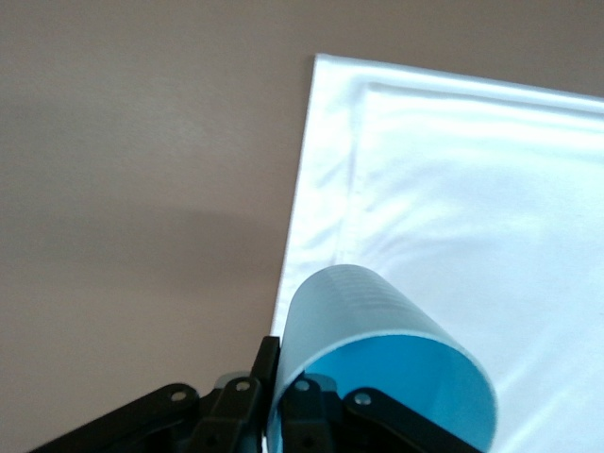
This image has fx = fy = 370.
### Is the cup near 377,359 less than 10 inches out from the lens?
Yes

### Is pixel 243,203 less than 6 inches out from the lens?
No

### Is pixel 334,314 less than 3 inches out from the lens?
No

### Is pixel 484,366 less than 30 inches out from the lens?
Yes

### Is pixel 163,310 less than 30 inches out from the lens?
Yes

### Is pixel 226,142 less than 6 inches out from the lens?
No

